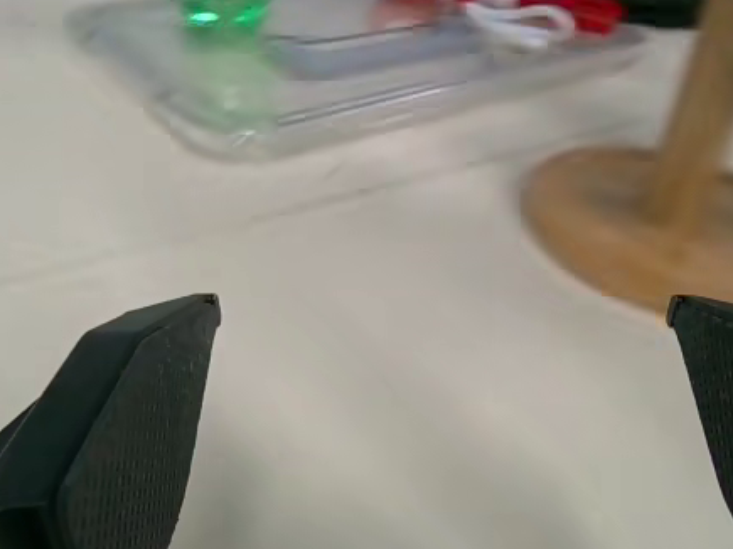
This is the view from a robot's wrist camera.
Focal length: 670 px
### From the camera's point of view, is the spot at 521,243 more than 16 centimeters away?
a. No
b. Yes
b.

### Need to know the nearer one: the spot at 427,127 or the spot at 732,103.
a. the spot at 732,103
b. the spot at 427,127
a.

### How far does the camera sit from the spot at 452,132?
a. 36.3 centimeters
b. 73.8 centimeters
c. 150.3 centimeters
a.

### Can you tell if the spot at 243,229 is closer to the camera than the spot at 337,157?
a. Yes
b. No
a.

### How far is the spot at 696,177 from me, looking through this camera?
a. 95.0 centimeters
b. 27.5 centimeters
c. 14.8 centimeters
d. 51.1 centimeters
b.

